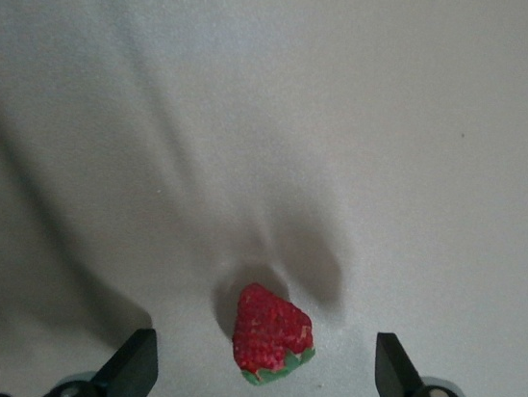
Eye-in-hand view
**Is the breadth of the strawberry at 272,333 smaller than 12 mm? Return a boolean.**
False

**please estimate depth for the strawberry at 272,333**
133 mm

